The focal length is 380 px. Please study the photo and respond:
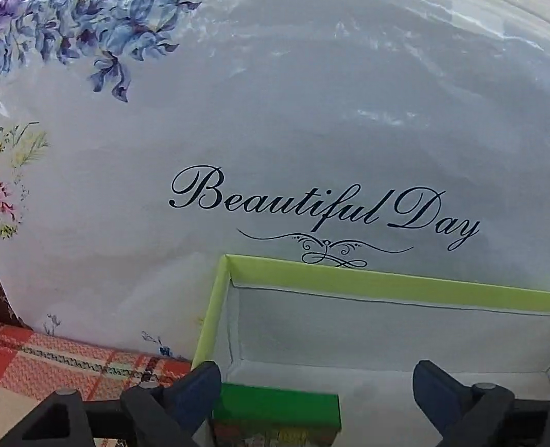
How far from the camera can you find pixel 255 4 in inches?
6.11

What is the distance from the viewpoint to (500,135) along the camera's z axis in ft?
0.57

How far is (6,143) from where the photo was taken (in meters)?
0.19

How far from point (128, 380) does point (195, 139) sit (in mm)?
168

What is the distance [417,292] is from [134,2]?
224 millimetres

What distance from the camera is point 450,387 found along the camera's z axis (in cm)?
10.1

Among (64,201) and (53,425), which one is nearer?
(53,425)

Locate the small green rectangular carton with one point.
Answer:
(276, 417)

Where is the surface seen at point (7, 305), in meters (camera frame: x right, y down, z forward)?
(-0.226, 0.058, 0.258)

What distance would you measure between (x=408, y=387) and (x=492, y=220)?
0.444ft

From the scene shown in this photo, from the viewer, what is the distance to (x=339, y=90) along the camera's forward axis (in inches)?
6.75

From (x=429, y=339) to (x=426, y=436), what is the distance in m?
0.07

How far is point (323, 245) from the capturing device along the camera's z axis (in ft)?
0.69

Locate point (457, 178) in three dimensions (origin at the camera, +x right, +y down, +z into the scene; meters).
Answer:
(0.096, -0.026, 0.187)

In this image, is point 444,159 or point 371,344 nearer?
point 444,159

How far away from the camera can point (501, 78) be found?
0.522ft

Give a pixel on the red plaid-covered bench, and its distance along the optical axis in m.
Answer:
(2,378), 0.214 m

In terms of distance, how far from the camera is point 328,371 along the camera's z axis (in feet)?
0.84

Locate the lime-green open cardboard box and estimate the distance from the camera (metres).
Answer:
(404,286), 0.214 metres

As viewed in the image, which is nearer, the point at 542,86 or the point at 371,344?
the point at 542,86
